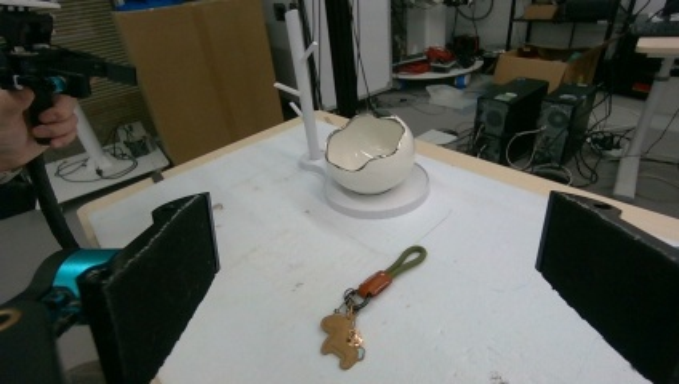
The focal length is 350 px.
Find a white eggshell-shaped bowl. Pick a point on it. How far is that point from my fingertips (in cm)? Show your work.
Where the fingertips would meet: pixel (366, 211), depth ≈ 11.2 cm
White eggshell-shaped bowl: pixel (370, 146), depth ≈ 55.9 cm
Forward = object depth − fingertip depth = 55.9 − 11.2 = 44.7 cm
Right of the fingertips ≈ 4.2 cm
Down from the fingertips ≈ -7.9 cm
Total distance = √(forward² + right² + down²) = √(44.7² + 4.2² + (-7.9)²) = 45.6 cm
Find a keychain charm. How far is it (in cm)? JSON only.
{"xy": [343, 344], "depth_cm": 32.8}
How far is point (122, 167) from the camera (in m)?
2.085
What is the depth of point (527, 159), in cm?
178.7
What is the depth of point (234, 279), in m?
0.425
